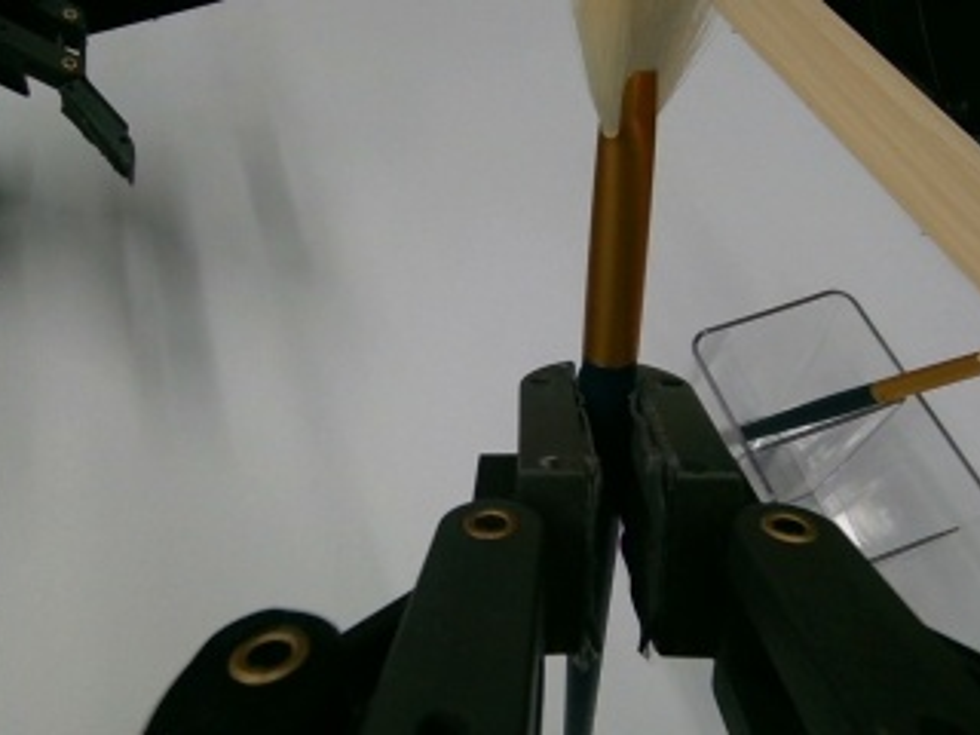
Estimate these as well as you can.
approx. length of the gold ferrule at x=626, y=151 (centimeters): 4
